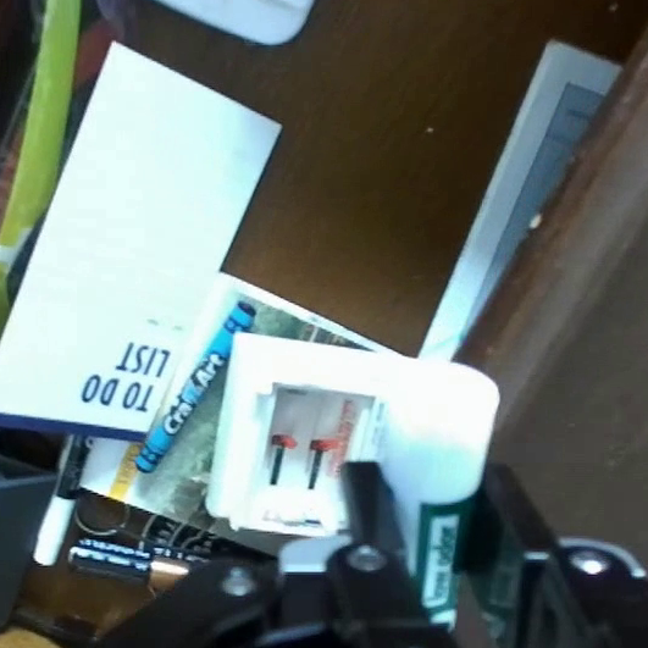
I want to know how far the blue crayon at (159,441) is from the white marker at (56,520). 5.0 cm.
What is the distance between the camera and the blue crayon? 33.9 cm.
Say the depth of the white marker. 34.3 cm.
